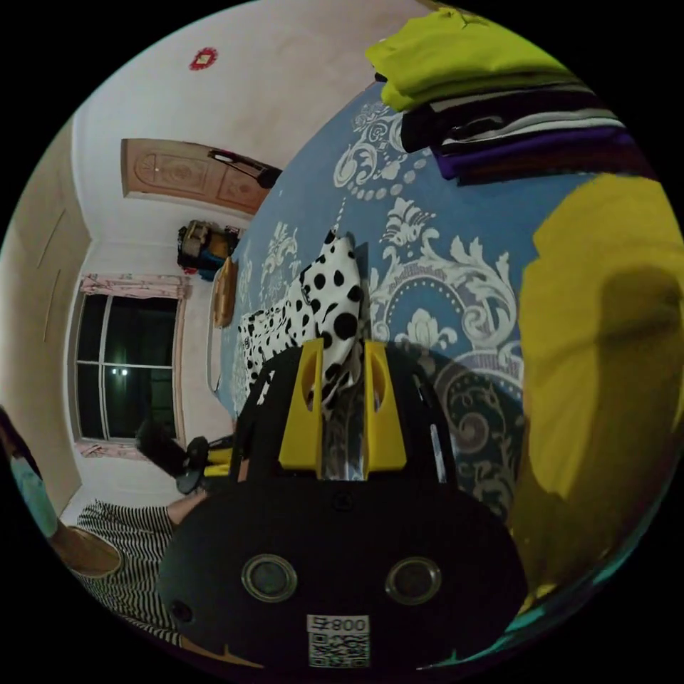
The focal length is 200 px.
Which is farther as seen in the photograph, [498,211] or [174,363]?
[174,363]

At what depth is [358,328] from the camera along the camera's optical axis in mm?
245

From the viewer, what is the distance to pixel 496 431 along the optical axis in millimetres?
122

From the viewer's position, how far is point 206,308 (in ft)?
9.66

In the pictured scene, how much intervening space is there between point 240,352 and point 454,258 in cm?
82.4

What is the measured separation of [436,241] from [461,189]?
66 millimetres

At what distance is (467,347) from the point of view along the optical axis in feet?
0.48

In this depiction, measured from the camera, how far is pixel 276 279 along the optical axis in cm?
49.2

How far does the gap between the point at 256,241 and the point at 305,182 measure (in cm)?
38.5

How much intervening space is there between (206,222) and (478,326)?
3.63 m

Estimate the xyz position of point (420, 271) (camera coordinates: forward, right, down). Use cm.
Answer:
(18.0, 7.6, -7.6)

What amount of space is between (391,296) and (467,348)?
9.8 centimetres

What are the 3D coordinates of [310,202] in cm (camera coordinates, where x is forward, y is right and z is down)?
(37.4, -7.6, -32.7)

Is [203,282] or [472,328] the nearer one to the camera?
[472,328]

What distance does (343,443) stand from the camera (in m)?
0.26

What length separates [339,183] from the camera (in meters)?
0.29

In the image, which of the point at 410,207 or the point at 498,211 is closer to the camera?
the point at 498,211

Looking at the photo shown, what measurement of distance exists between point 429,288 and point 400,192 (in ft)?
0.46

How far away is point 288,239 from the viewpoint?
0.45 metres

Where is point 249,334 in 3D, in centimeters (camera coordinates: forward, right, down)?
(54.2, -27.5, -4.3)

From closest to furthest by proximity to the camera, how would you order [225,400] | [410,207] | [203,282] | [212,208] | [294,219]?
[410,207] < [294,219] < [225,400] < [212,208] < [203,282]

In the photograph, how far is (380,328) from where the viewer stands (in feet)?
0.72

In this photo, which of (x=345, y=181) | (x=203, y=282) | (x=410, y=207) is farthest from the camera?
(x=203, y=282)
